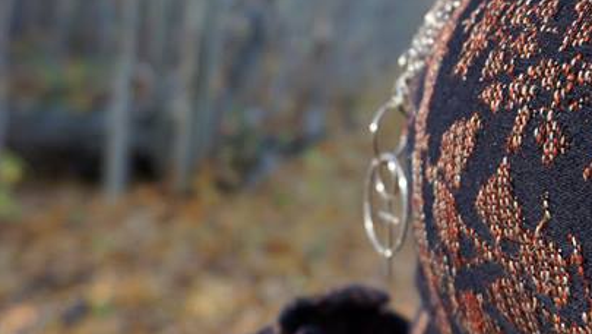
| the circular pendant at x=386, y=186 span | 5.1 cm. |
| the circular pendant at x=386, y=186 distance to camera | 36.5 cm. |
